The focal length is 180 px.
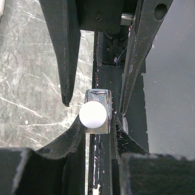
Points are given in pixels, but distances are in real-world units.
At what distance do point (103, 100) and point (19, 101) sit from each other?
0.321 m

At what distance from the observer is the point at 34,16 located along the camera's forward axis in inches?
18.82

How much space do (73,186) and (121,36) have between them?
42.9 cm

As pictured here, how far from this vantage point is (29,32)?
0.457m

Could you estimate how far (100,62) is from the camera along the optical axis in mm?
440

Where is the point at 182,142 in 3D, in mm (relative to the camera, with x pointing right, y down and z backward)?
(191, 101, -379)

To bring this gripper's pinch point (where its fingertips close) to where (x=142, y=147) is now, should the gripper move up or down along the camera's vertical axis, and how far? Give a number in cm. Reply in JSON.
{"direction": "down", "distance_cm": 8.7}

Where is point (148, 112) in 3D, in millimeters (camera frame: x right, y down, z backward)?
(119, 34, -399)

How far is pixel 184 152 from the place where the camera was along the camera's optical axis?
37.1 centimetres

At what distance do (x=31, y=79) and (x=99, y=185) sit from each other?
27.4 centimetres

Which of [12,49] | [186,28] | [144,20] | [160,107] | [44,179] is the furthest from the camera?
[186,28]

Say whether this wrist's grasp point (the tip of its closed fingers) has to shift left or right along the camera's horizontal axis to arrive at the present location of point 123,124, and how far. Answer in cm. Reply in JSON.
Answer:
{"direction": "right", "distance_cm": 5.4}

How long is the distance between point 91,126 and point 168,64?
41.4 centimetres

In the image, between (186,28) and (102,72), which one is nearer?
(102,72)

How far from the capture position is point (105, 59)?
436 millimetres

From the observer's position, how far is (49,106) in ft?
1.285

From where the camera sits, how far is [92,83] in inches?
16.49

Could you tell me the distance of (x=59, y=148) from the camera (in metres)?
0.079

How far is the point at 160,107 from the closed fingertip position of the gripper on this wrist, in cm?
29.5

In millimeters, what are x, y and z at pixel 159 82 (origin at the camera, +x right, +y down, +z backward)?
(155, -37, -429)

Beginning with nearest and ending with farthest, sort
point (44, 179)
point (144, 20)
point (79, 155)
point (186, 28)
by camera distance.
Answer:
point (44, 179), point (79, 155), point (144, 20), point (186, 28)

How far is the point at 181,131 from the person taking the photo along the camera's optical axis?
38.9cm

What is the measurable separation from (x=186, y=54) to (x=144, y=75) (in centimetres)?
14.8

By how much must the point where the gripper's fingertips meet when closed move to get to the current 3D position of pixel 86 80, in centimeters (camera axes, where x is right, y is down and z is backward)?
(-2.8, -5.8, -27.1)

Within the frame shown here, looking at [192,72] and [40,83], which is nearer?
[40,83]

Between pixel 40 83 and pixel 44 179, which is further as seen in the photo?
pixel 40 83

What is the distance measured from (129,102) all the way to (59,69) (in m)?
0.291
